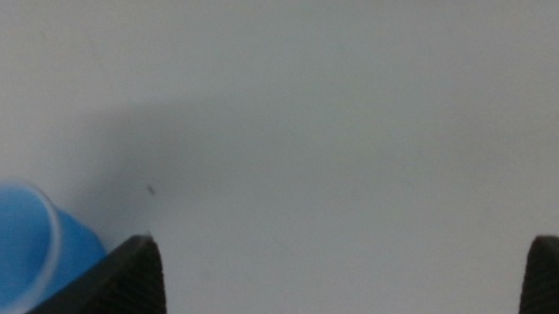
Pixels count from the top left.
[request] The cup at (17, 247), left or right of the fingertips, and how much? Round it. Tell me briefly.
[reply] My estimate is 18 centimeters to the left.
